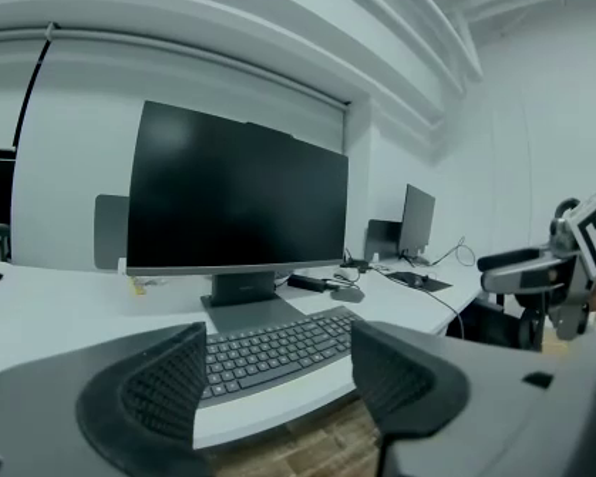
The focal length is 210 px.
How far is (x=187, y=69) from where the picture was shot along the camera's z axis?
0.79m

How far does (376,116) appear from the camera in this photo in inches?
48.11

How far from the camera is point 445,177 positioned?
172.4 centimetres

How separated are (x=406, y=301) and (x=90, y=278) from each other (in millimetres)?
1016

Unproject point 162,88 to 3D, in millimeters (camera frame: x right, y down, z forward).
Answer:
(-627, -688, 751)

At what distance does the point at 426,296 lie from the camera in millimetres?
732

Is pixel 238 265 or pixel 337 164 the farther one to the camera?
pixel 337 164

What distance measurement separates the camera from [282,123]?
1.12 m

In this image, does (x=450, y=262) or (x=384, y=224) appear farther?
(x=450, y=262)

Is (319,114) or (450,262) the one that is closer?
(319,114)

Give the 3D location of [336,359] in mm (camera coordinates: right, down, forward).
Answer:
(70, 217, 363)

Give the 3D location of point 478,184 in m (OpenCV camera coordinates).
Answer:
(1.542, -0.421, 1.508)

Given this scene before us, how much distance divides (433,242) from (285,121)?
1.67 m

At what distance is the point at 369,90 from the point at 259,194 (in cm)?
123.3

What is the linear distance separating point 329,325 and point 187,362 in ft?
1.41

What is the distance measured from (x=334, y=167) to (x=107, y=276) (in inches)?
31.01

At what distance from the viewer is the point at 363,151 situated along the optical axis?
126.0 centimetres

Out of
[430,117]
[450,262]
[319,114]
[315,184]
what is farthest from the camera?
[430,117]

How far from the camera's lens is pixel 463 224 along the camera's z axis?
1.64 metres

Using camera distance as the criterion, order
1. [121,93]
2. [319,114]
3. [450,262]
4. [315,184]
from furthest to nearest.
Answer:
[450,262] > [319,114] > [121,93] > [315,184]

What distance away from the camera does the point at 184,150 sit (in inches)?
13.97

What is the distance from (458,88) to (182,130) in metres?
1.87

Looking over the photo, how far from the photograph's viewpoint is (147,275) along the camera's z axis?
34.1cm
